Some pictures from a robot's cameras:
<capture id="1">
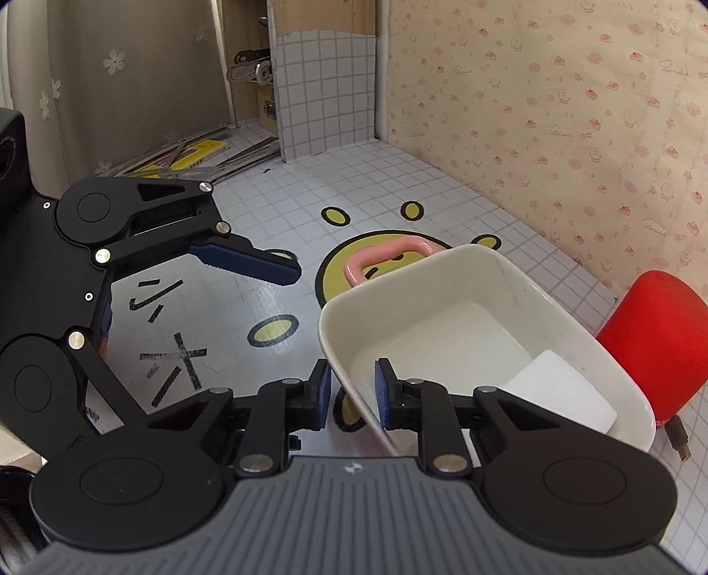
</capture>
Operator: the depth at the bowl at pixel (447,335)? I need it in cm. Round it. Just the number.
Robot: 17
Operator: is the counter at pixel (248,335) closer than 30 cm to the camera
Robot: Yes
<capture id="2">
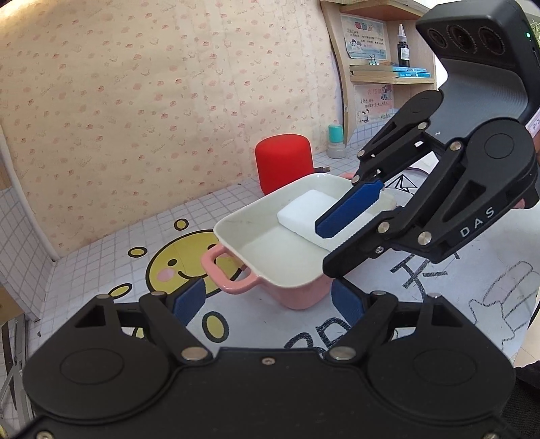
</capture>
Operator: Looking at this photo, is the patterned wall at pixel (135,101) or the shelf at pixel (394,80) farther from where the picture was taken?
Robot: shelf
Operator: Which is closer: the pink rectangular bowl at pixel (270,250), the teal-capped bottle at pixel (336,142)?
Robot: pink rectangular bowl
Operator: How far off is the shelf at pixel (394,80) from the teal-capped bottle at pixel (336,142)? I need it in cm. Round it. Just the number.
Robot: 16
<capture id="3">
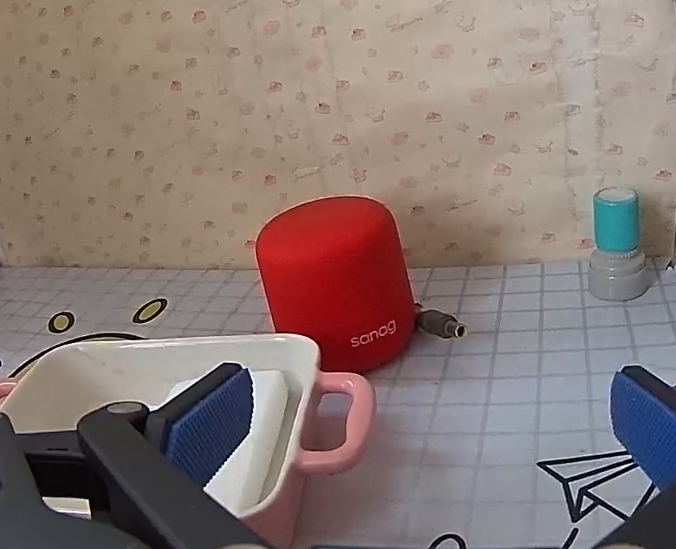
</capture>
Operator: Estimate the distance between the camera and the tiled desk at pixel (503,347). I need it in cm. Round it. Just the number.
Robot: 34
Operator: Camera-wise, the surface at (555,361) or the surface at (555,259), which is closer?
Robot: surface at (555,361)
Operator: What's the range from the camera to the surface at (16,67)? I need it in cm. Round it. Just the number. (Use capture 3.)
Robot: 45
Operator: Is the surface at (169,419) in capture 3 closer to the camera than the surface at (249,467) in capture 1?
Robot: No
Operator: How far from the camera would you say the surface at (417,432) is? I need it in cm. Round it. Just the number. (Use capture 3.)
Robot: 29
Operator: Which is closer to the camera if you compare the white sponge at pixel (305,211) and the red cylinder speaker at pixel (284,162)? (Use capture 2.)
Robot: white sponge
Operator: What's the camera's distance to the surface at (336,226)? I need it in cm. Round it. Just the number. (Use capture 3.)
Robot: 33
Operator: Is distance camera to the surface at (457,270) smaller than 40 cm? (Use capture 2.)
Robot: Yes
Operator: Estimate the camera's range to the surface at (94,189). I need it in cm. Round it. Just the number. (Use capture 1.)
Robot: 12
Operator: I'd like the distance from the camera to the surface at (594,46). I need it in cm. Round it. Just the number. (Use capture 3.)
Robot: 33
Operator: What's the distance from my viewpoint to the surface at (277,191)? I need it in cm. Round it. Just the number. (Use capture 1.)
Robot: 32
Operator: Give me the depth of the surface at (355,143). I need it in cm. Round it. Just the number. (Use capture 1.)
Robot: 40
